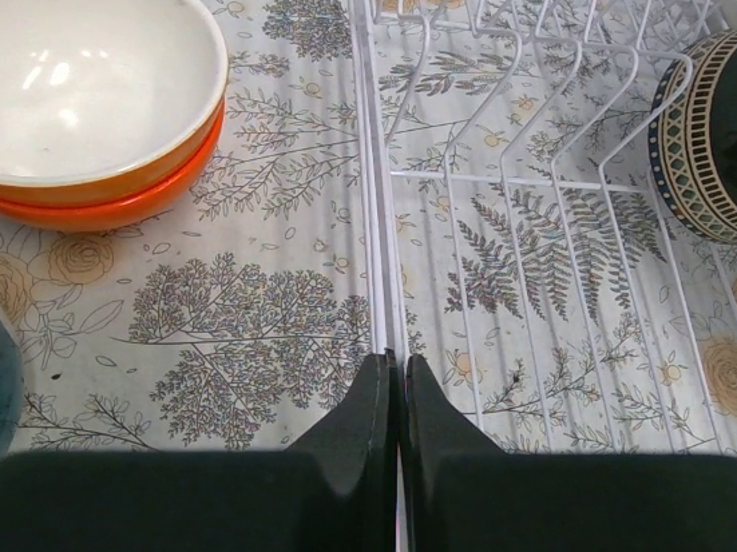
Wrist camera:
Input: Tell me the distance from the viewpoint to the point at (634, 235). Answer in a sentence.
Output: It's about 12.8 inches away.
Input: If you stretched a string from the point at (462, 282) straight to the point at (672, 44), how long would it be? Tell me briefly.
Output: About 10.7 inches.
Input: Between the point at (529, 147) and the point at (618, 75), what's the distance? Answer in a sentence.
Output: It comes to 4.2 inches.
Input: depth of the point at (585, 360)
Tell me briefly.
Output: Somewhere near 11.2 inches.
